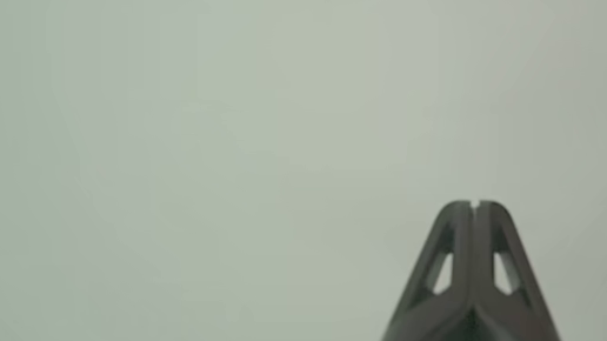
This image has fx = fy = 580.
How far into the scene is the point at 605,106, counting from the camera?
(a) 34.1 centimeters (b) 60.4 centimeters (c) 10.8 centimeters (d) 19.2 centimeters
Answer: b
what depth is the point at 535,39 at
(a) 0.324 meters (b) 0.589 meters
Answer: b
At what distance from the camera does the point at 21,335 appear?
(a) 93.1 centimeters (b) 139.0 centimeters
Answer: a
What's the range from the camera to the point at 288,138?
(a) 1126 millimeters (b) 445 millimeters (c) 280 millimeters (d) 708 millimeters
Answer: d
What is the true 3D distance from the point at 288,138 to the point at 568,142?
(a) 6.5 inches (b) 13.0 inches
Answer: b
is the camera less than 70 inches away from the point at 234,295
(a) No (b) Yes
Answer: b
